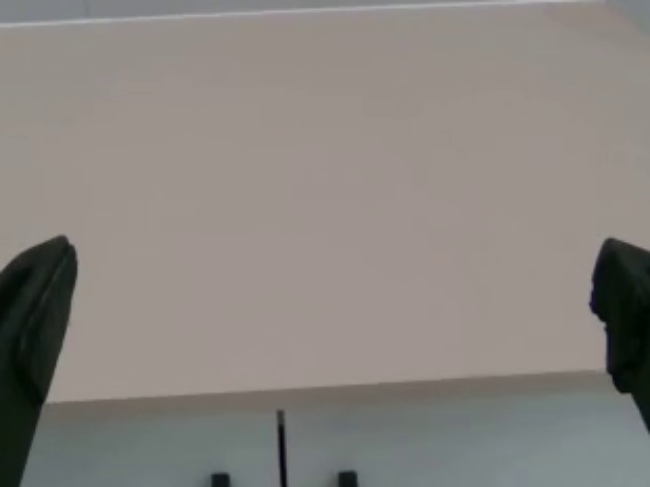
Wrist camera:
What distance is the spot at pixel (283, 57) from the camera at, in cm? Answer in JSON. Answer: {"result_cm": 67.4}
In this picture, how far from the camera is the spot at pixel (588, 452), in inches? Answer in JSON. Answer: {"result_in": 17.3}
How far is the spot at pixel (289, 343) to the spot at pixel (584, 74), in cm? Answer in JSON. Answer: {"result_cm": 43.3}
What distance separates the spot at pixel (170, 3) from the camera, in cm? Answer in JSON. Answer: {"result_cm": 86.3}
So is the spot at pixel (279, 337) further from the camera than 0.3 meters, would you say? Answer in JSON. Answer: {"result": true}
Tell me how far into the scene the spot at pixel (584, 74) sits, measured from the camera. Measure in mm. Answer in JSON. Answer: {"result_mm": 661}
